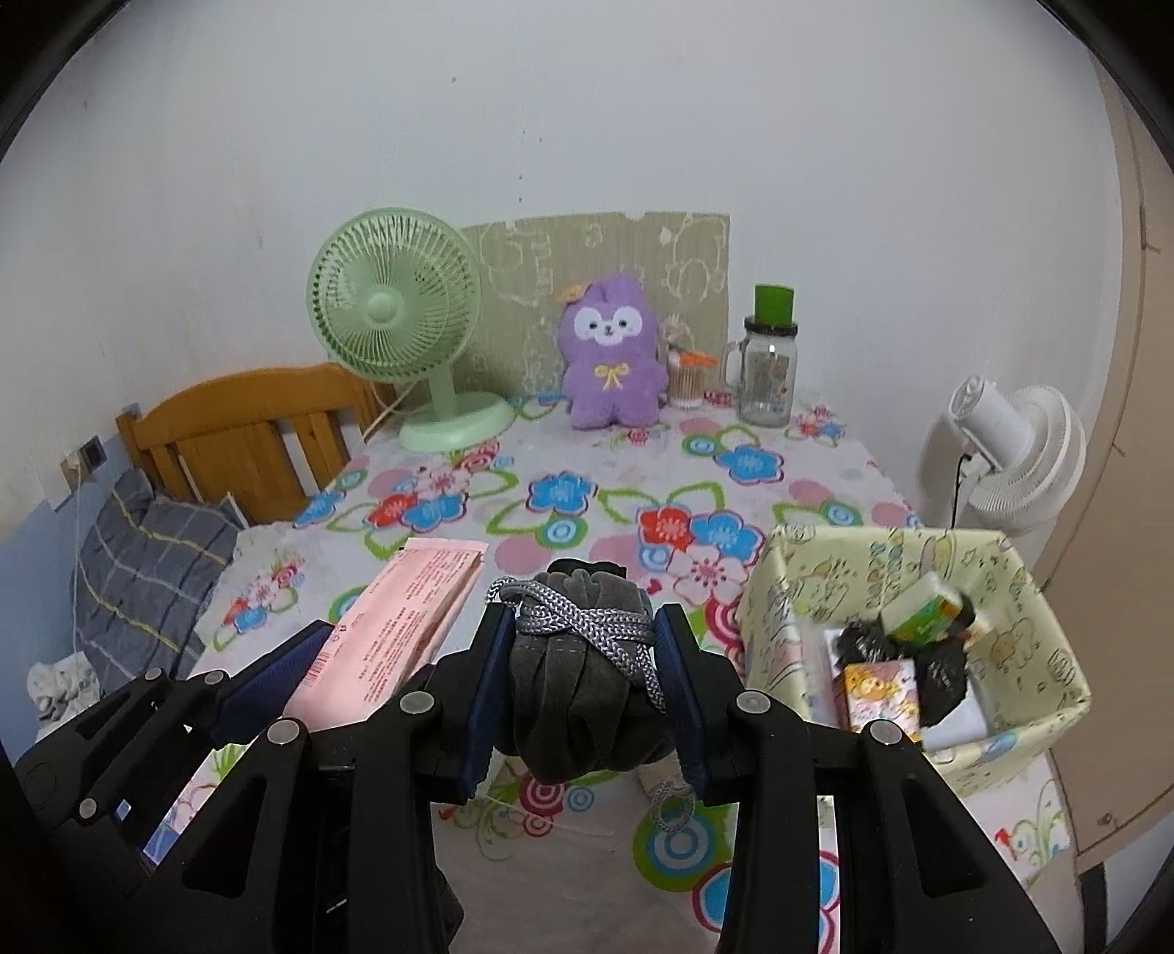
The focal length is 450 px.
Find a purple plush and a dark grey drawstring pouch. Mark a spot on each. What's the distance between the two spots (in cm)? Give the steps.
Purple plush: pixel (613, 379), depth: about 56.6 cm
Dark grey drawstring pouch: pixel (577, 717), depth: about 9.6 cm
Offset across the image: about 21.3 cm
Depth offset = 56.6 - 9.6 = 47.0 cm
Total distance = sqrt(offset across the image^2 + depth offset^2) = sqrt(21.3^2 + 47.0^2) = 51.6 cm
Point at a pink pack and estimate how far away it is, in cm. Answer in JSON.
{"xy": [393, 630], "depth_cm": 12.4}
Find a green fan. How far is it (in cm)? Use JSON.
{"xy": [393, 296], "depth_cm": 42.3}
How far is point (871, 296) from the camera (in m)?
0.574
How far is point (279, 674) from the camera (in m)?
0.105
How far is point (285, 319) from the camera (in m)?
0.651
